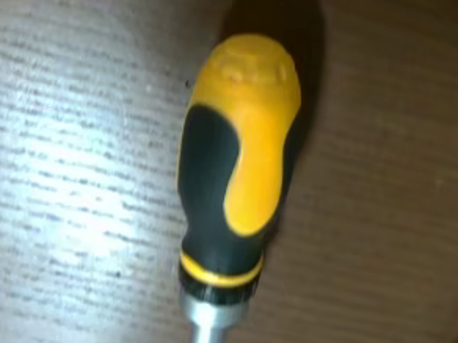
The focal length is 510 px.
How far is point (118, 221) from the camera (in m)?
0.165
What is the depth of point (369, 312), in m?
0.177
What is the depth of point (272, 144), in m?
0.121
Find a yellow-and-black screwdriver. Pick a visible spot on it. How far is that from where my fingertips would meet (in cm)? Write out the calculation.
Where the fingertips would meet: at (226, 320), depth ≈ 9.5 cm
Yellow-and-black screwdriver: at (240, 143), depth ≈ 12.0 cm
Ahead = object depth - fingertip depth = 12.0 - 9.5 = 2.5 cm
Right of the fingertips ≈ 0.3 cm
Down from the fingertips ≈ -3.3 cm
Total distance = √(ahead² + right² + down²) = √(2.5² + 0.3² + (-3.3)²) = 4.2 cm
